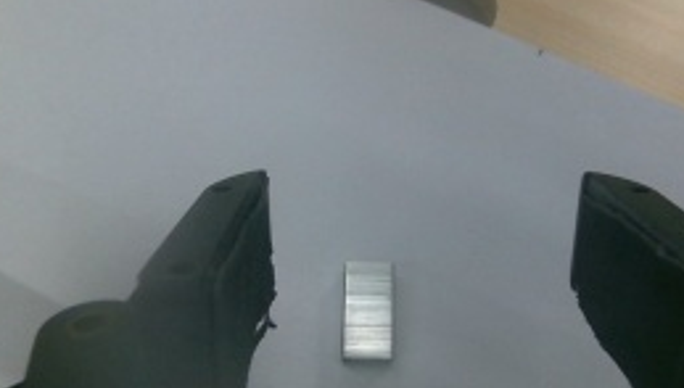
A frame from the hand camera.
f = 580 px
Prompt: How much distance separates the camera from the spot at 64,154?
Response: ~17.2 centimetres

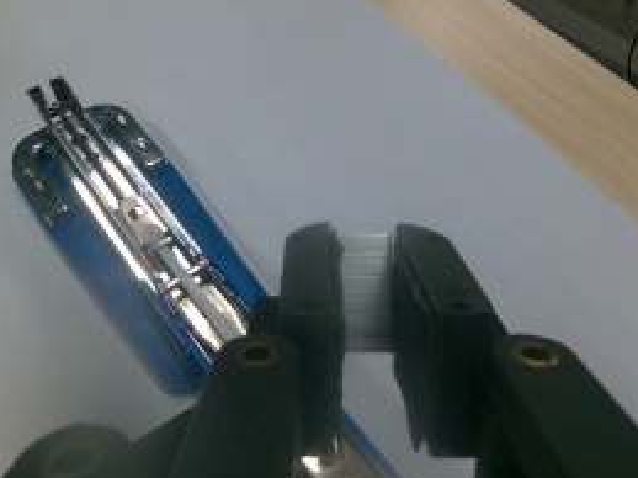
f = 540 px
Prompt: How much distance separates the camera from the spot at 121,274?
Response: ~19.6 centimetres

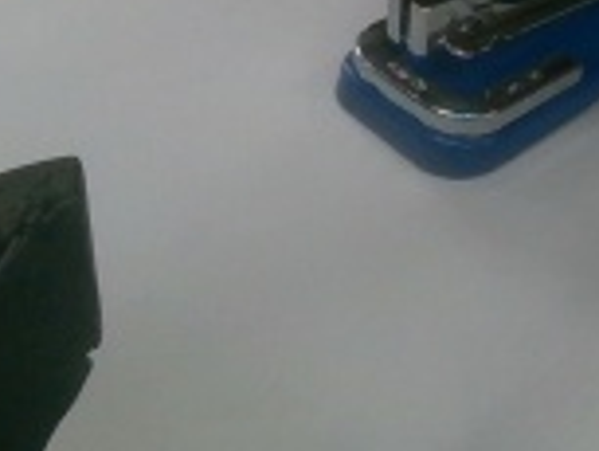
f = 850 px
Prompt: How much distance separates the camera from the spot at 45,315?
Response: ~8.7 centimetres

